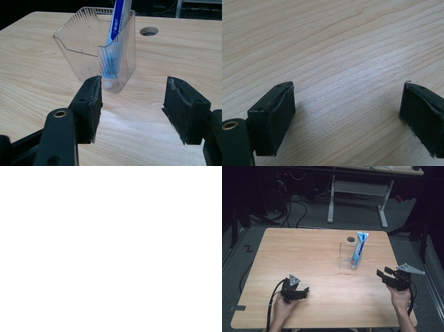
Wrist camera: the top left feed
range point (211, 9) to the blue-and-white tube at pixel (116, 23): 1939 millimeters
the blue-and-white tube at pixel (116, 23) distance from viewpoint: 212 millimeters
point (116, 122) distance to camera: 237 millimeters
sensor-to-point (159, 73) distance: 289 millimeters
